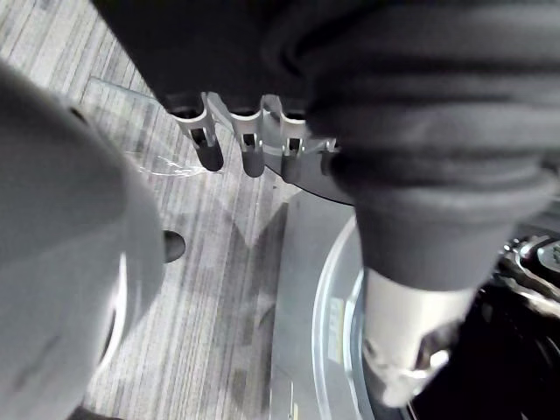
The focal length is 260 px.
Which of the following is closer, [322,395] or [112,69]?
[322,395]

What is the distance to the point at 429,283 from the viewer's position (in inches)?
3.17

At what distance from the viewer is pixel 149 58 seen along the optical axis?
0.072 meters

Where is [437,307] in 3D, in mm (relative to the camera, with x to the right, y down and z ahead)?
(48, 29, 85)

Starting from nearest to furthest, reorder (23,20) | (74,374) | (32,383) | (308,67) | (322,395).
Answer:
(308,67)
(32,383)
(74,374)
(322,395)
(23,20)

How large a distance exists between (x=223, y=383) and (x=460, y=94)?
2.253 feet

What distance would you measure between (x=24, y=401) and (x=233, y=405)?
2.001ft

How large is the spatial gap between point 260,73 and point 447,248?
70 mm

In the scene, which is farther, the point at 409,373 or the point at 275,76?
the point at 409,373

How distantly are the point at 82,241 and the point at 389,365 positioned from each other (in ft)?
0.481

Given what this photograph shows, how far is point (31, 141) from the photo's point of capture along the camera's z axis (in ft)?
0.376

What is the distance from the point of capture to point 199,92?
89mm

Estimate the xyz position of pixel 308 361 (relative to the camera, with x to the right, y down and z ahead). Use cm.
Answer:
(3.9, 25.8, 47.5)

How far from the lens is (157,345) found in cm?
54.4

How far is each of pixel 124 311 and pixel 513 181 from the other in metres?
0.201

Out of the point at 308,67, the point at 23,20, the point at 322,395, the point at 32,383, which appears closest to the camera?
the point at 308,67

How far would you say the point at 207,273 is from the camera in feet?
1.981

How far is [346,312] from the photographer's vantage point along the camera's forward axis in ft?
1.335

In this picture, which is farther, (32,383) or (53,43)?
(53,43)

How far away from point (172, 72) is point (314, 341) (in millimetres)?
472

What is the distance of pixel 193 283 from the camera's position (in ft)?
1.930

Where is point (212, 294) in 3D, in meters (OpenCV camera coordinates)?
(-0.170, 0.174, 0.601)

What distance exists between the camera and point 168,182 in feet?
1.945
